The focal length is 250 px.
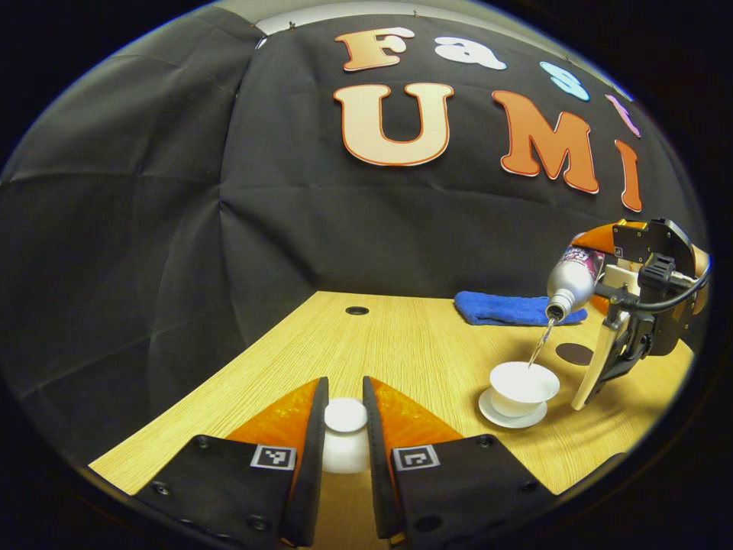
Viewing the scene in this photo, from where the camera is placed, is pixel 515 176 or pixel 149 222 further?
pixel 515 176

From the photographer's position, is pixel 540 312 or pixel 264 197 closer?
pixel 540 312

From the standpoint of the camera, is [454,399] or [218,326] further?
[218,326]

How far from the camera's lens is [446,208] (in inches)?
23.18

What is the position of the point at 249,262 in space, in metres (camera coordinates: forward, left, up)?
(0.631, 0.329, 0.042)

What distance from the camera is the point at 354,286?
68.6 centimetres

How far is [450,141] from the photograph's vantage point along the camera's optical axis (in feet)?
1.70

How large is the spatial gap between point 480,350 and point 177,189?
71.4 centimetres

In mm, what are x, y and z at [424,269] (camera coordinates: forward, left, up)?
(656, -161, 18)

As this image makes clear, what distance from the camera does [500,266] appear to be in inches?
23.91

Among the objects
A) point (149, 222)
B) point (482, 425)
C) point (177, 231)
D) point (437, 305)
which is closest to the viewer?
point (482, 425)

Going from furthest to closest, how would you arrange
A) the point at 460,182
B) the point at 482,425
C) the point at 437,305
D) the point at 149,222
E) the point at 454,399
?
1. the point at 437,305
2. the point at 460,182
3. the point at 149,222
4. the point at 454,399
5. the point at 482,425

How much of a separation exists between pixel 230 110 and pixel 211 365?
84.6 centimetres

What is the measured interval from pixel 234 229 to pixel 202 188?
6.54 inches

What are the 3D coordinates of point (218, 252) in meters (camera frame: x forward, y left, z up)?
(0.569, 0.395, 0.072)

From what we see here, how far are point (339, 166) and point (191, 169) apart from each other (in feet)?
1.23

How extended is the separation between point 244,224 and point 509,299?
76.5 centimetres

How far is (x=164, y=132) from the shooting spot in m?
0.29

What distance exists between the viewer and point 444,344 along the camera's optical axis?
1.356 feet

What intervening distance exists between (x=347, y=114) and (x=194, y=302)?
67.9 centimetres

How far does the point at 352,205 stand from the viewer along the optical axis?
0.61 metres

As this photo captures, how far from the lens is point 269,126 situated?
1.730 feet

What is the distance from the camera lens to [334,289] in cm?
69.4
